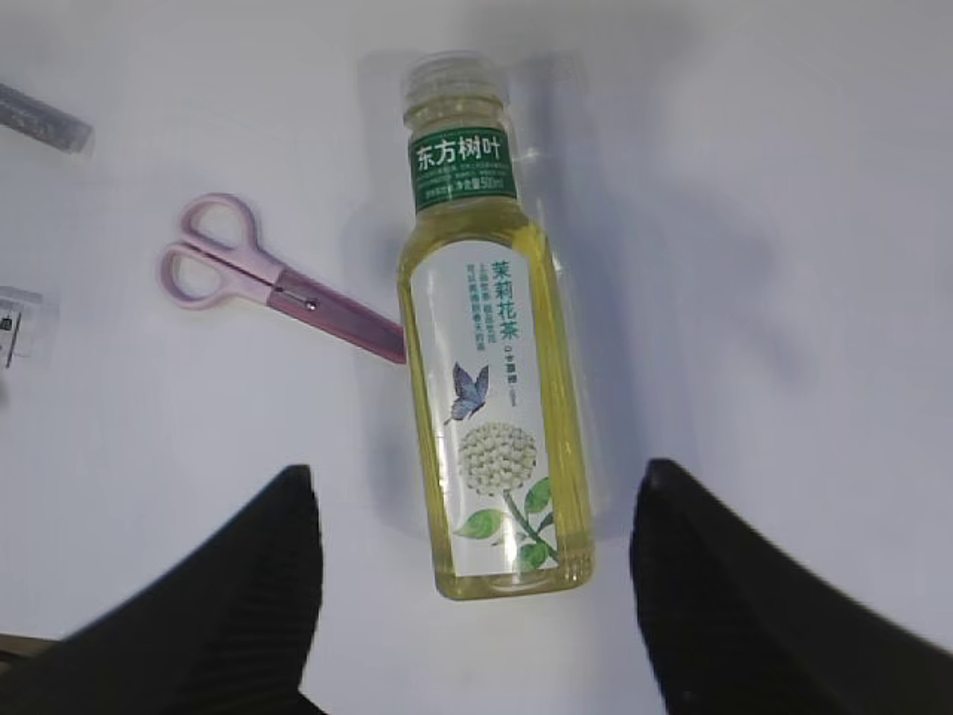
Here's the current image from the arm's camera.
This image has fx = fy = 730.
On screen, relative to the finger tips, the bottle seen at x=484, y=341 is higher.
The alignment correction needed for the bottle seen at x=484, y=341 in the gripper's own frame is 1 cm to the right and 4 cm down.
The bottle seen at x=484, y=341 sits 26 cm from the camera.
